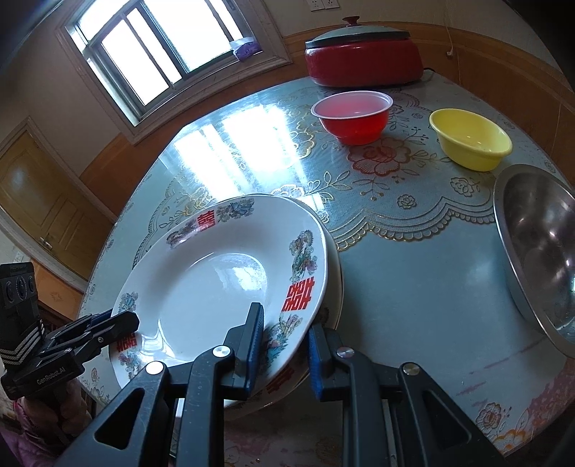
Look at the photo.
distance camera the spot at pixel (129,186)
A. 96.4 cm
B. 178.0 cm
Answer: B
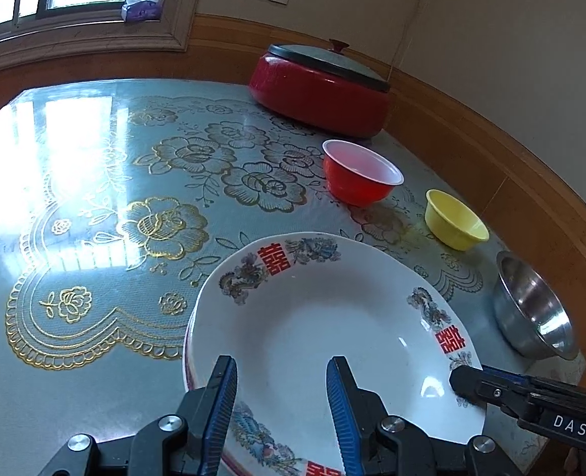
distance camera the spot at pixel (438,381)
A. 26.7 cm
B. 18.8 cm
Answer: B
